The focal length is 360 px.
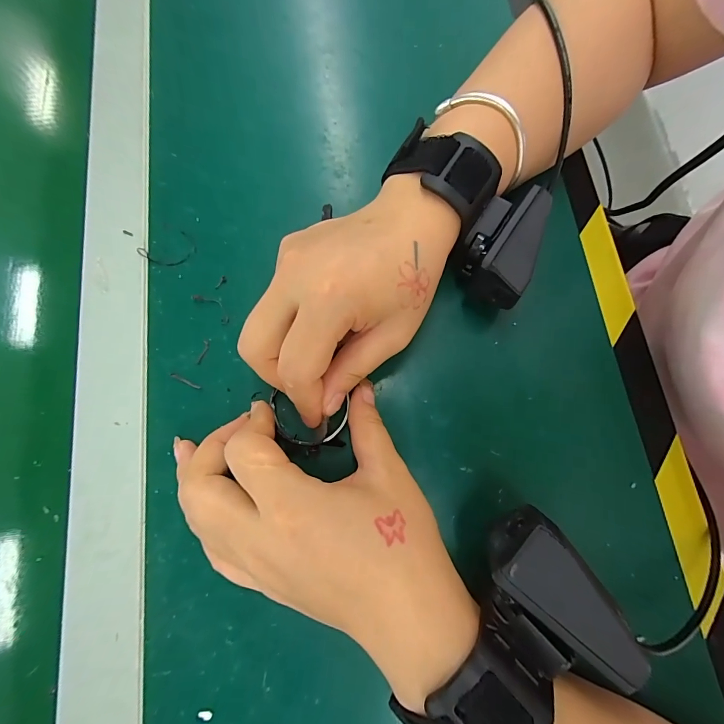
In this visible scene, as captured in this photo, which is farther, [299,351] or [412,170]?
[412,170]

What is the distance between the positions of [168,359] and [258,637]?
15.8 cm

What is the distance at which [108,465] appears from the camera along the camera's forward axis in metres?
0.202

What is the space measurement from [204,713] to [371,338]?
7.79 inches

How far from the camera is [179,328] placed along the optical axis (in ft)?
0.726

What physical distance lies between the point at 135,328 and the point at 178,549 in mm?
130

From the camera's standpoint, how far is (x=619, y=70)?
8.28 inches

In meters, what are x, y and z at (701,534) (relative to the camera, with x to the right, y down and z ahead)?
(0.185, 0.094, 0.195)

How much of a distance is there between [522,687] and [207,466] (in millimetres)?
152

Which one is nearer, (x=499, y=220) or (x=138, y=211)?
(x=499, y=220)

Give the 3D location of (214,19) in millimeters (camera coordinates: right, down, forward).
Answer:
(-115, -266, 280)

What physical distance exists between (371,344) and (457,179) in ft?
0.297

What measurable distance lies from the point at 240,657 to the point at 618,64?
38.5 cm

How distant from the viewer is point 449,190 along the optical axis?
176mm

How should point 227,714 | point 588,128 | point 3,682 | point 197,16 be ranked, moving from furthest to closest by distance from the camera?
point 3,682
point 197,16
point 588,128
point 227,714

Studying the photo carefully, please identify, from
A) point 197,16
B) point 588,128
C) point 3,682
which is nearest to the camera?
point 588,128

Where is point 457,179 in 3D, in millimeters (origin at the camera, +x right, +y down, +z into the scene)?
(47, -89, 176)

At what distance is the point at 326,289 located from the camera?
150mm

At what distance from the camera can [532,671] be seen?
0.137 meters

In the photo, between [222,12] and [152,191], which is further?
[222,12]

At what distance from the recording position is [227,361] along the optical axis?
0.218 meters

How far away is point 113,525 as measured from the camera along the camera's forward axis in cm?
19.5

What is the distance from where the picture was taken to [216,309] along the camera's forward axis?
0.735 ft
